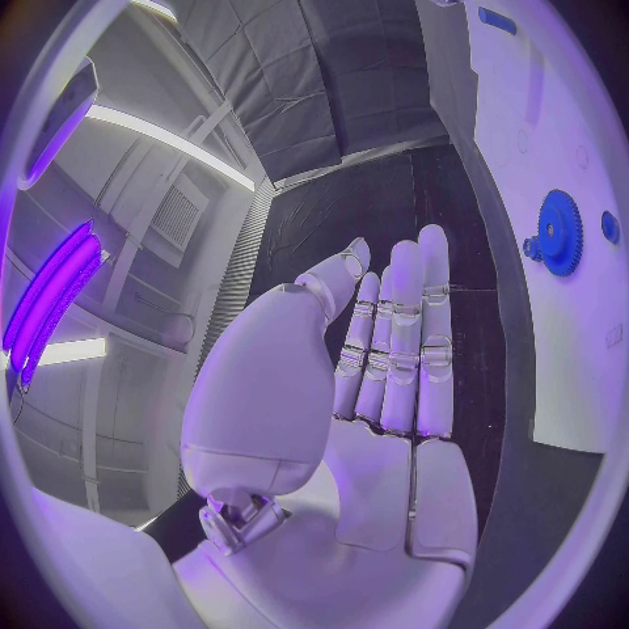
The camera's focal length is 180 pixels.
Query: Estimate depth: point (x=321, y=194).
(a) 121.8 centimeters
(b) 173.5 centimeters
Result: a
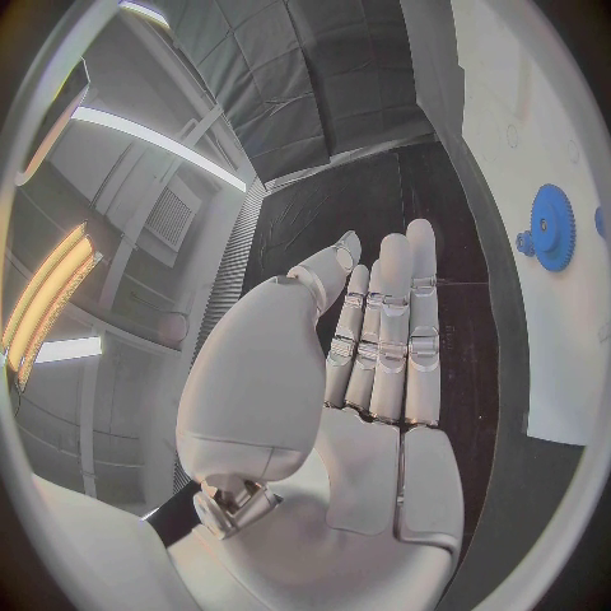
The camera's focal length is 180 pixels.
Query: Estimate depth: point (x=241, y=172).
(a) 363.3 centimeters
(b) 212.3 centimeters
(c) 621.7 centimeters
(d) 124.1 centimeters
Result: b
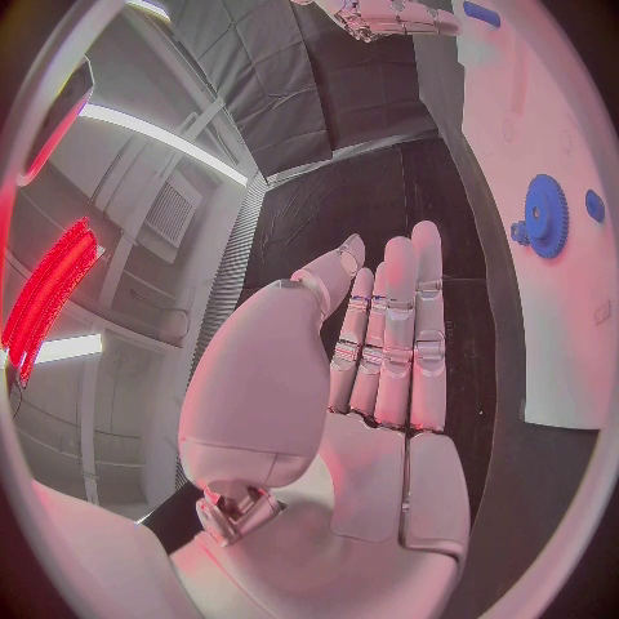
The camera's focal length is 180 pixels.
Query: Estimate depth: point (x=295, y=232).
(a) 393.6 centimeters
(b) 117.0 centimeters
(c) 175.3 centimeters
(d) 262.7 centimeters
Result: b
